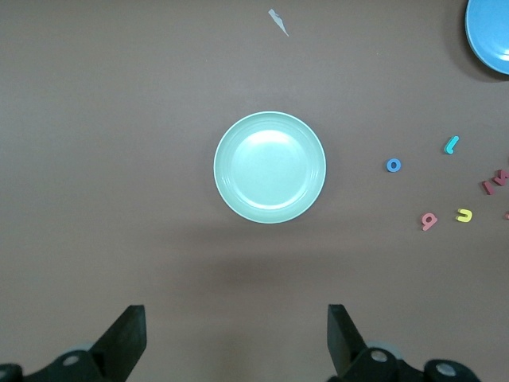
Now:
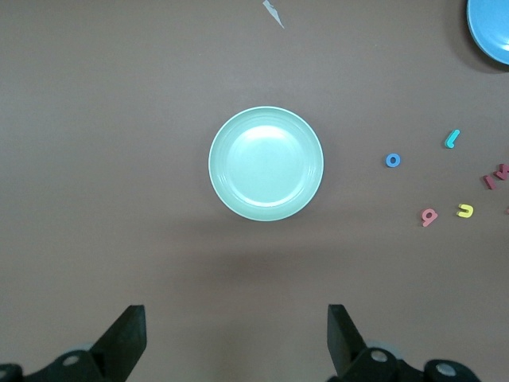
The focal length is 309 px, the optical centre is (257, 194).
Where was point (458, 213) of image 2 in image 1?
[457, 218]
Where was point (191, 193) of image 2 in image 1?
[196, 195]
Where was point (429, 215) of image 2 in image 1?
[428, 219]
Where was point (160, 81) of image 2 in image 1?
[167, 86]
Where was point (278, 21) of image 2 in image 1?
[283, 30]
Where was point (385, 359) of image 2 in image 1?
on the gripper
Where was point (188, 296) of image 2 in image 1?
[192, 297]
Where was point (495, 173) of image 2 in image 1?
[493, 178]
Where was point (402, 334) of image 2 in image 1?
[402, 337]
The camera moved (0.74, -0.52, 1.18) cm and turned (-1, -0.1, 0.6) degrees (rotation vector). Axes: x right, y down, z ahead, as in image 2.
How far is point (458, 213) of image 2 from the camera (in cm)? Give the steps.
Same point in image 1: (457, 218)
Lens distortion: small
Corrected for the turn = (457, 218) rotated by (1, 0.1, -0.6) degrees = (458, 211)
Disparity in y = 211 - 213 = -2 px, too small to triangulate
Estimated depth: about 56.5 cm
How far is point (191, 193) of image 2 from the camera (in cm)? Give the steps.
Same point in image 1: (196, 195)
Lens distortion: small
Corrected for the turn = (196, 195) rotated by (1, 0.1, -0.6) degrees = (197, 190)
Disparity in x = 197 - 191 = 6 px, too small to triangulate
Estimated depth: about 56.5 cm
